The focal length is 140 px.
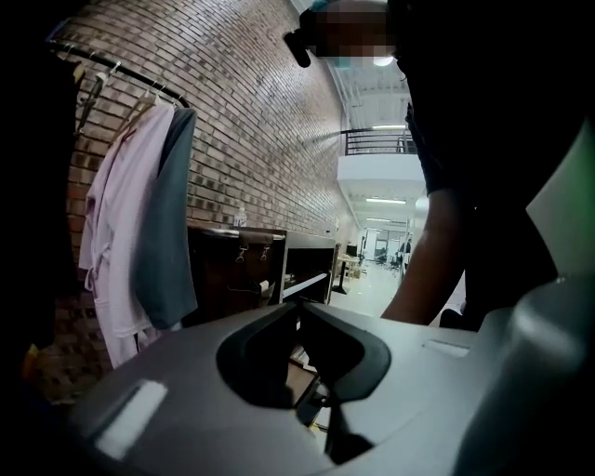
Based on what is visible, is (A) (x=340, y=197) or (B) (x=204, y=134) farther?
(A) (x=340, y=197)

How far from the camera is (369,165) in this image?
274.8cm

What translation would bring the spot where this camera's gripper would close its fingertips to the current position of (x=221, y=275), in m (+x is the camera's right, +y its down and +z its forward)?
(-0.247, 0.071, 0.293)

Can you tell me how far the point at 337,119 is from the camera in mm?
2791

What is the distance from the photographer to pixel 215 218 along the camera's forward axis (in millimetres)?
755

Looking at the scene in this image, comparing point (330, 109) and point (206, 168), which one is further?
point (330, 109)

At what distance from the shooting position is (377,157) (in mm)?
2651

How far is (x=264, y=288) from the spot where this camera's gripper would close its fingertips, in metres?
0.404

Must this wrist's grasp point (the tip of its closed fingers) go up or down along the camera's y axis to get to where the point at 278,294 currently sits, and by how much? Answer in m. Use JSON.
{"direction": "down", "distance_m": 0.202}

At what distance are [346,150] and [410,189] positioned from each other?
1.836 metres

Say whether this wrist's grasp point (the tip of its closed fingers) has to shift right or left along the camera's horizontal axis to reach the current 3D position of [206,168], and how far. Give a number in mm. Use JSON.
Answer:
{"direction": "left", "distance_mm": 513}

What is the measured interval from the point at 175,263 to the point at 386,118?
590.9cm

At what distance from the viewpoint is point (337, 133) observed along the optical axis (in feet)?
9.611

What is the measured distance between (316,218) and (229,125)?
169.8cm

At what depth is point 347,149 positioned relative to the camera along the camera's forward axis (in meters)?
3.115

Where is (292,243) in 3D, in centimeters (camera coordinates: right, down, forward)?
(-2.4, 3.1, 63.4)

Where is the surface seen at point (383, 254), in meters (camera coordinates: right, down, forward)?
(3.193, 0.674, 4.743)

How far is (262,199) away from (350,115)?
16.179ft

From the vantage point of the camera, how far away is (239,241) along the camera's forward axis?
40.5cm

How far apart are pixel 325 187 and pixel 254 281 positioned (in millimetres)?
2318

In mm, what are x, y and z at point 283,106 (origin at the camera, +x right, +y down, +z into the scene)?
(-147, -1315, 1119)

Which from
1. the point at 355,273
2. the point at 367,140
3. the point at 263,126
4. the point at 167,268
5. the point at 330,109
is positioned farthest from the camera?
the point at 355,273

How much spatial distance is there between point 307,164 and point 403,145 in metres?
2.777

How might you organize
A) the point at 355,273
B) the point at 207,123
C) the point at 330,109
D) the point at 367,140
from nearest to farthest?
1. the point at 207,123
2. the point at 330,109
3. the point at 367,140
4. the point at 355,273

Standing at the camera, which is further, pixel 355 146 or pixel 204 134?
pixel 355 146

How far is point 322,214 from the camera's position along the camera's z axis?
2.401 meters

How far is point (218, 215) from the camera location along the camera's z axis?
77.2 centimetres
